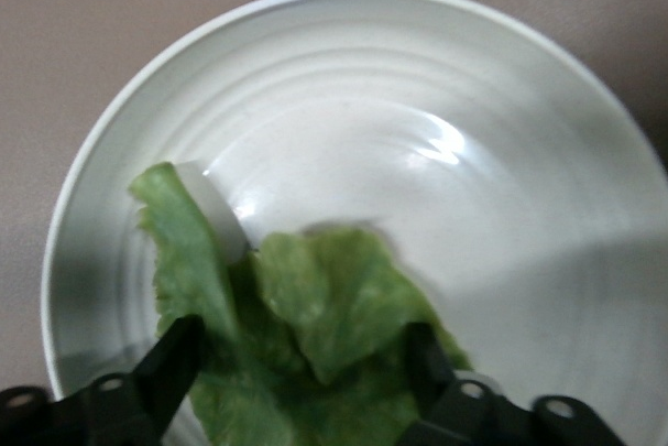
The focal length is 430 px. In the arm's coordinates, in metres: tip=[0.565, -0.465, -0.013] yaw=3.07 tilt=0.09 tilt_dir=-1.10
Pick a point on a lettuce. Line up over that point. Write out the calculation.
Lettuce: at (307, 316)
Going straight down, the gripper lands at: (302, 347)
Error right in the picture ≈ 0.006 m
Error up in the picture ≈ 0.024 m
Picture right, in the arm's axes = (cos(yaw), sin(yaw)) = (cos(3.07), sin(3.07)) = (-0.997, 0.072)
Picture up, in the arm's axes = (-sin(yaw), cos(yaw)) = (-0.072, -0.997)
Move = error right * picture right + error up * picture up = 0.006 * (-0.997, 0.072) + 0.024 * (-0.072, -0.997) = (-0.008, -0.023) m
New position = tip + move = (0.565, -0.465) + (-0.008, -0.023) = (0.557, -0.488) m
Distance to move = sqrt((-0.008)^2 + (-0.023)^2) = 0.024 m
Already lined up (within 0.02 m)? 0.024 >= 0.02, so no
